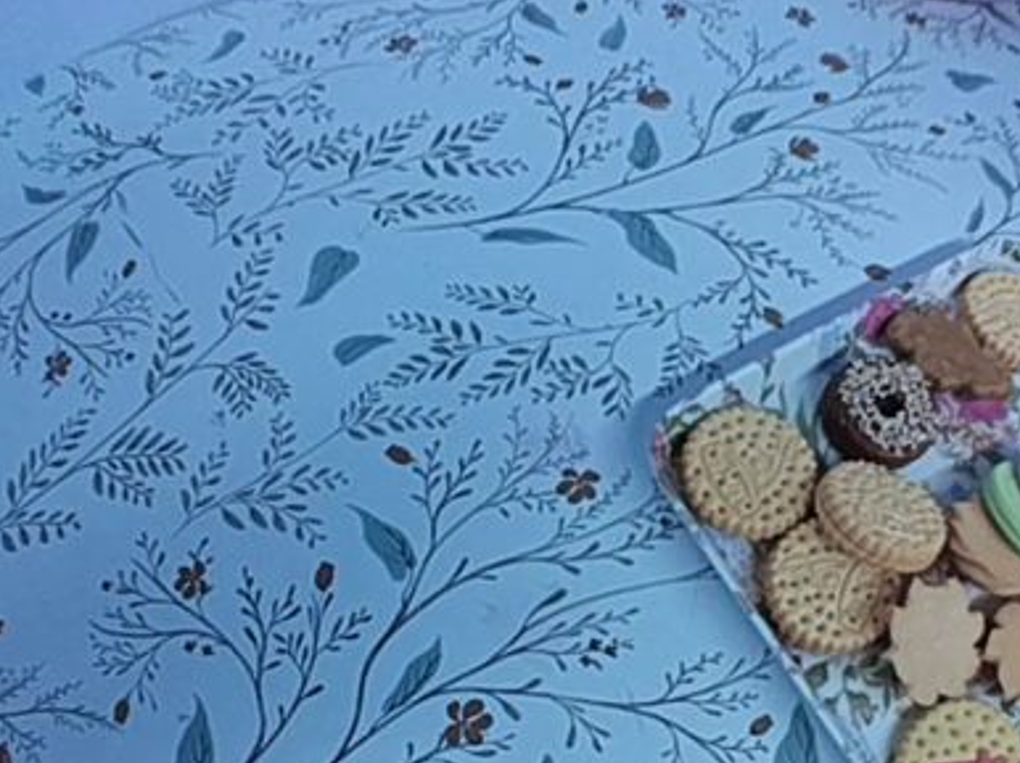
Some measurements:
Would the NumPy slice img[:, img.shape[1] // 2:] include the golden cookie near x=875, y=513?
a. no b. yes
-> b
Mirror this picture across its horizontal midline: is the golden cookie now left or right of centre?
a. left b. right
-> b
